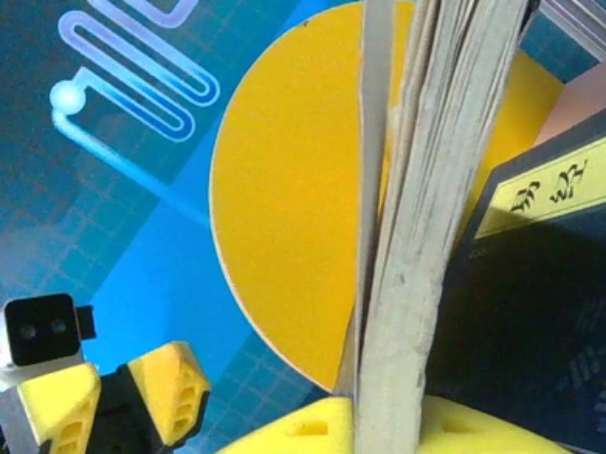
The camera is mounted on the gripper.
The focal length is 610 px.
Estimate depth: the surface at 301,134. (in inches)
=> Close to 10.7 inches.
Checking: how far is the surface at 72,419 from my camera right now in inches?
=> 12.4 inches.
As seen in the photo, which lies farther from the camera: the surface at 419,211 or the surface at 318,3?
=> The surface at 318,3, it's more distant.
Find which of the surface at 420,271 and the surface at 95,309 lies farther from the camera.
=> The surface at 95,309, it's more distant.
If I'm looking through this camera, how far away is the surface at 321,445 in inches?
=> Roughly 3.0 inches.
